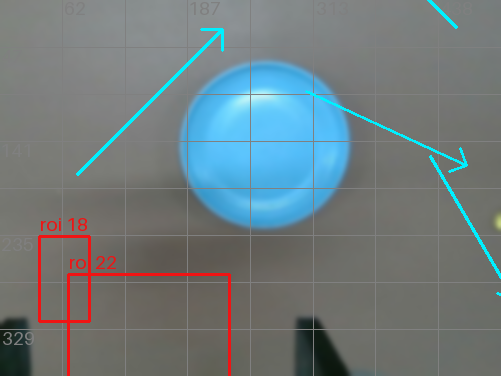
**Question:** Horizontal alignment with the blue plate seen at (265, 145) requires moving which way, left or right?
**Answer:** The answer is right.

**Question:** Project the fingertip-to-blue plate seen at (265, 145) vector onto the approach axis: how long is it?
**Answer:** The blue plate seen at (265, 145): 39.0 cm.

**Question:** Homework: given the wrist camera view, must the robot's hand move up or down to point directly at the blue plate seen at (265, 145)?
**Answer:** Shift up, then it points at the blue plate seen at (265, 145).

